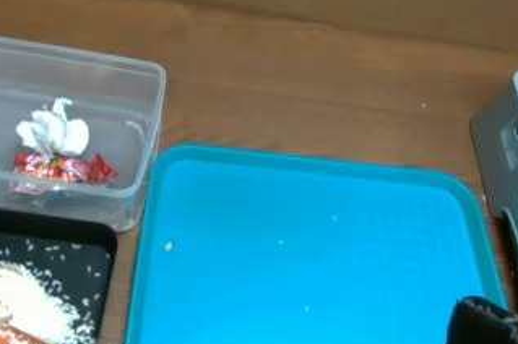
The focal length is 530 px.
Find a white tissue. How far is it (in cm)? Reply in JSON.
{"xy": [54, 135], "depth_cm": 61.5}
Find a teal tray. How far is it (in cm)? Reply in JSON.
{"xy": [314, 257], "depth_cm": 61.1}
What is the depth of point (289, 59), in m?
0.801
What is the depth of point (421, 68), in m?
0.815
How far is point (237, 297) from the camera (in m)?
0.573
